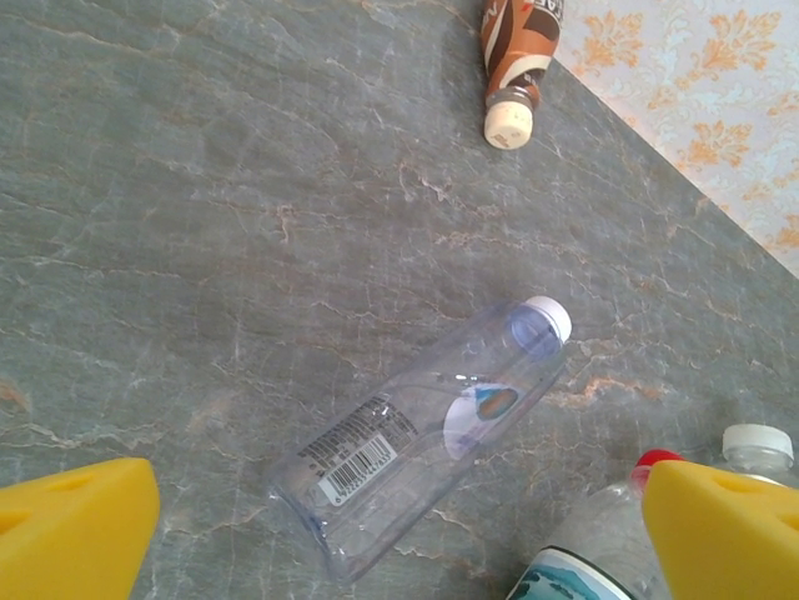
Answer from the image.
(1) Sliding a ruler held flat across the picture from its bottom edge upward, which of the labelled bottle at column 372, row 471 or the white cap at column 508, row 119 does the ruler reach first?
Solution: the labelled bottle
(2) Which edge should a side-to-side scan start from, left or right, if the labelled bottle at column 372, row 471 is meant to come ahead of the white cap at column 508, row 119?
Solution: left
